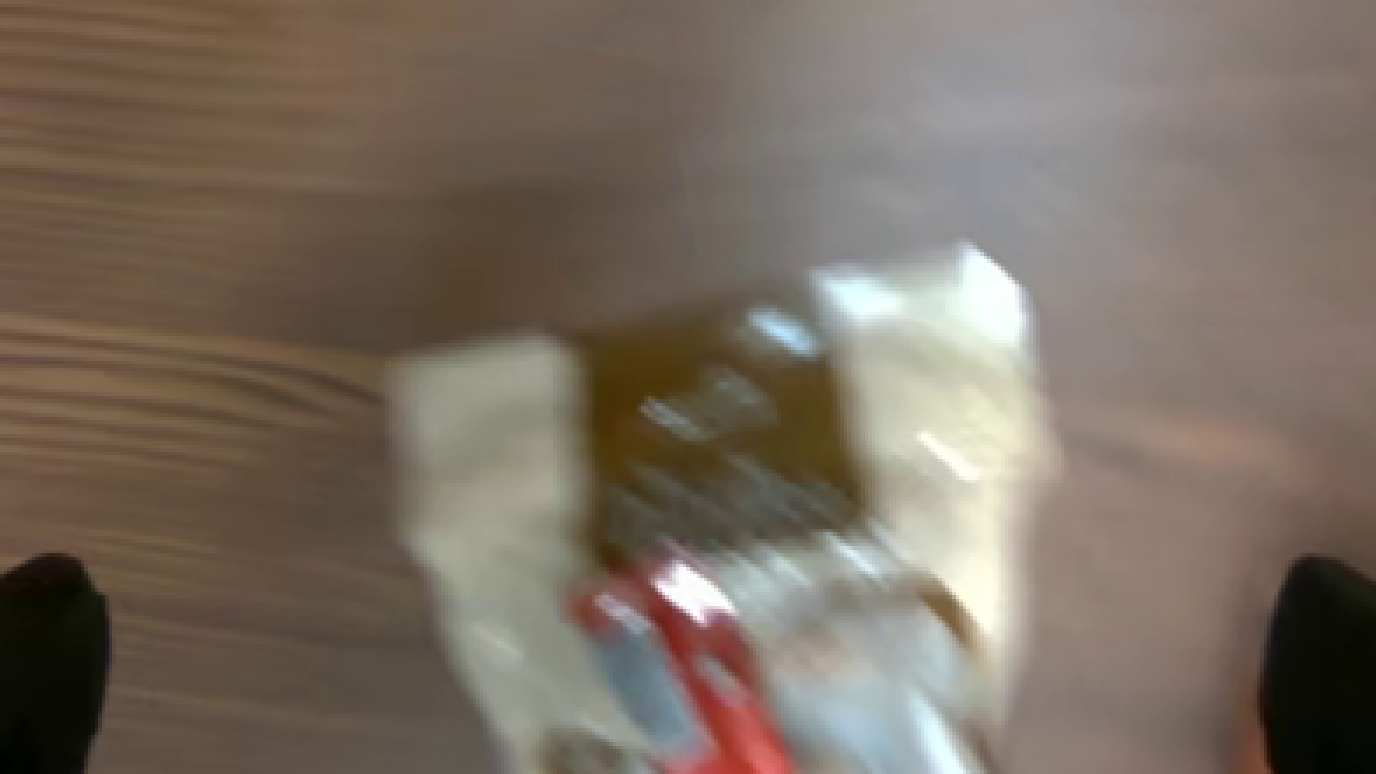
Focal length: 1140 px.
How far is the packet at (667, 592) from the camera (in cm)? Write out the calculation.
True size ≈ 14.5 cm
Opposite edges: (440, 626), (1019, 541)
Apparent size = √((1019 - 440)² + (626 - 541)²) = 585 px
Distance = focal length × true size / apparent size = 1140 × 14.5 / 585 = 28.3 cm
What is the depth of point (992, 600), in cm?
27.9
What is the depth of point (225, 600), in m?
0.300
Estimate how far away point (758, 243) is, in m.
0.291
